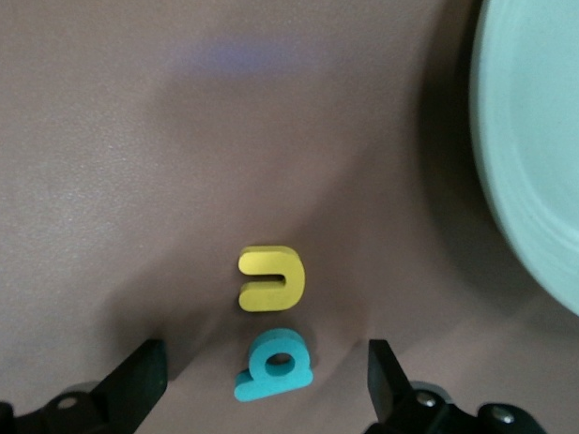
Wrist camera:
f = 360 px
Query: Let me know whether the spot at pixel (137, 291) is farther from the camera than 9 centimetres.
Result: yes
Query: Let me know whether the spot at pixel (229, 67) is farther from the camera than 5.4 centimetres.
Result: yes
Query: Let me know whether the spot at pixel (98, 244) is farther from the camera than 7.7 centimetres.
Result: yes
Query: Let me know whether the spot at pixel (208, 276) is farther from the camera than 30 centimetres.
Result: no
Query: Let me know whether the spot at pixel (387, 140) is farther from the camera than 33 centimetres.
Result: no
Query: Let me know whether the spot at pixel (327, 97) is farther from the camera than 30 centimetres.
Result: no
